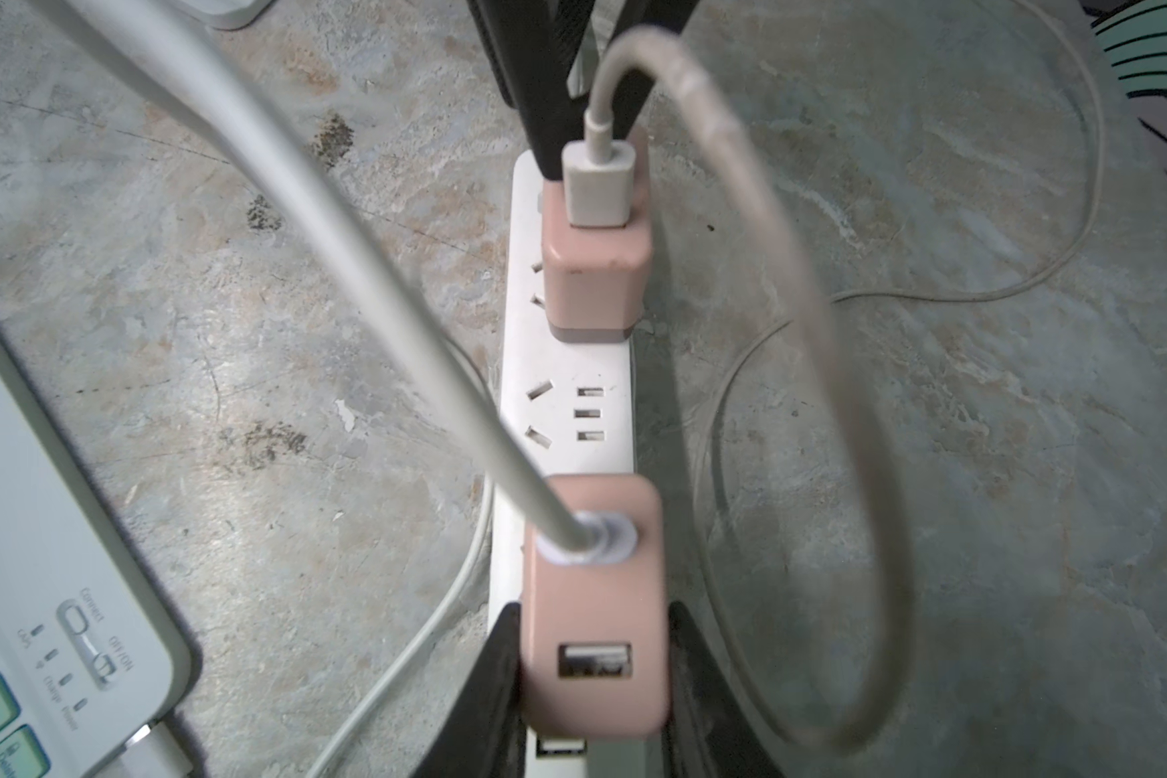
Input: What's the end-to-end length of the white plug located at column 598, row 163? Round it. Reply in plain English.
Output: 0.02 m end to end.
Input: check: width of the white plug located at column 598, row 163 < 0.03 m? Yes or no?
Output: Yes
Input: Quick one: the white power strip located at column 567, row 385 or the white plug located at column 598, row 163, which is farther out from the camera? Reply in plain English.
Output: The more distant is the white power strip.
